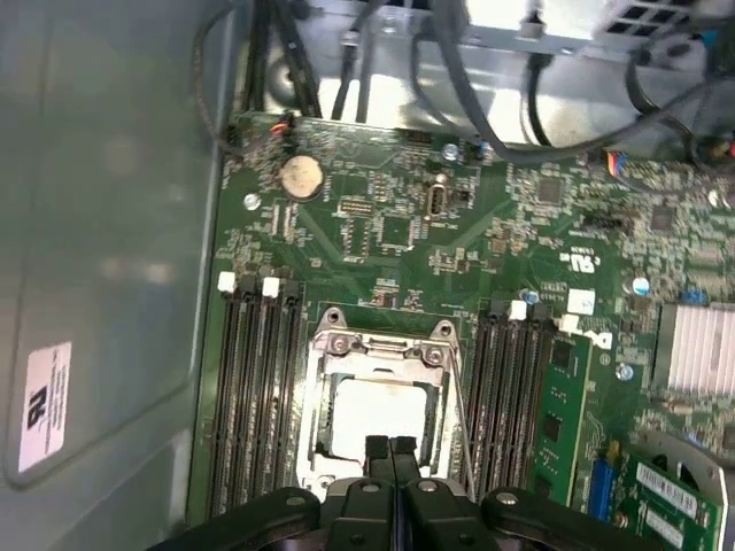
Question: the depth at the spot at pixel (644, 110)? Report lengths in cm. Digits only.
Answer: 21.4

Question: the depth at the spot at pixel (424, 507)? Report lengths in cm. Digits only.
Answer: 10.2

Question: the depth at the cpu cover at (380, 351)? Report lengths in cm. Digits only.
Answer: 22.1

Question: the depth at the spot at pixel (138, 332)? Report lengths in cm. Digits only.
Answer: 16.3

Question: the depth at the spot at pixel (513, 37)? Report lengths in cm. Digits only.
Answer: 14.7

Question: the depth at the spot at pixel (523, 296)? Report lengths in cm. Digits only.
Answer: 22.6

